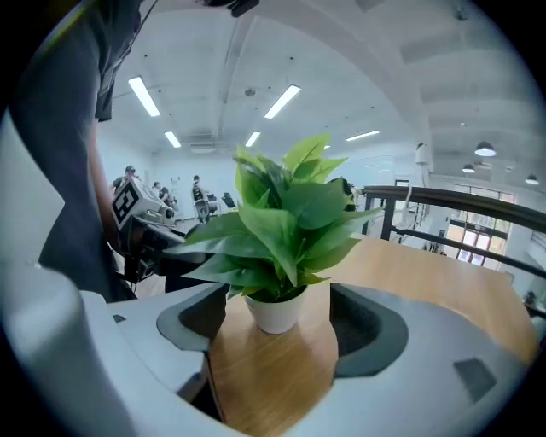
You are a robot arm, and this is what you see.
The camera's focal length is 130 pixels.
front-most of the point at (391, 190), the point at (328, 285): point at (328, 285)
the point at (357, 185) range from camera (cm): 428.9
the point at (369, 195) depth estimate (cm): 70.7
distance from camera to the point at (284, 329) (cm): 17.2
